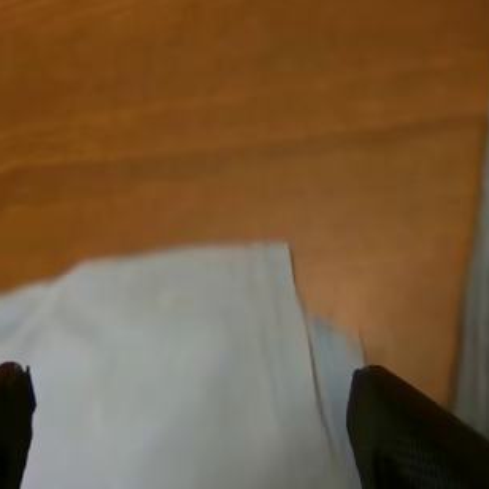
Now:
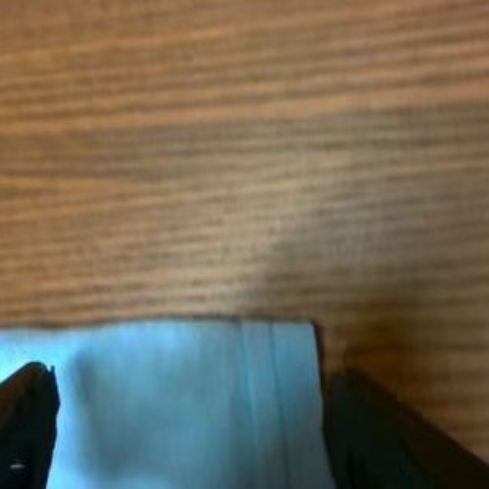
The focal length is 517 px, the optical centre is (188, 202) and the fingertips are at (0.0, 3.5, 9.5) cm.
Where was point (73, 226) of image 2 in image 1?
[149, 207]
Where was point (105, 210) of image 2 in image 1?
[168, 198]
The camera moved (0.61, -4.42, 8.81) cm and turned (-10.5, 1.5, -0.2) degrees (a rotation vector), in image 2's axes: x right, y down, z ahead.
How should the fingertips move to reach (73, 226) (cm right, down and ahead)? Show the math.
In image 1: (149, 207)
Lens distortion: small
Without the rotation = (149, 207) rotated by (10.5, -1.5, 0.2) degrees = (135, 111)
Disparity in y = 111 - 226 = -115 px
Pixels from centre = 111 - 202 = -91 px
Depth = (focal length * move down - pixels from centre * move ahead) / disparity = (517 * (-4.42) - (-91) * 8.81) / (-115) = (-2285.14 - (-801.71)) / (-115) = -1483.43 / (-115) = 12.9 cm
Right of the camera = (x - centre x) * depth / focal length = (73 - 188) * 12.9 / 517 = -2.9 cm
Down from the camera = (y - centre y) * depth / focal length = (226 - 202) * 12.9 / 517 = 0.6 cm
From the fingertips = (right, down, depth) - fingertips = (-2.9, 0.6, 12.9) - (0.0, 3.5, 9.5) = (-2.9, -2.9, 3.4) cm
Would the fingertips close on that exact spot? no
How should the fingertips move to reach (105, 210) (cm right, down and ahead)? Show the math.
In image 1: (168, 198)
Lens distortion: small
Without the rotation = (168, 198) rotated by (10.5, -1.5, 0.2) degrees = (154, 102)
Disparity in y = 102 - 210 = -108 px
Pixels from centre = 102 - 202 = -100 px
Depth = (focal length * move down - pixels from centre * move ahead) / disparity = (517 * (-4.42) - (-100) * 8.81) / (-108) = (-2285.14 - (-881)) / (-108) = -1404.14 / (-108) = 13.0 cm
Right of the camera = (x - centre x) * depth / focal length = (105 - 188) * 13.0 / 517 = -2.1 cm
Down from the camera = (y - centre y) * depth / focal length = (210 - 202) * 13.0 / 517 = 0.2 cm
From the fingertips = (right, down, depth) - fingertips = (-2.1, 0.2, 13.0) - (0.0, 3.5, 9.5) = (-2.1, -3.3, 3.5) cm
Would the fingertips close on that exact spot? no
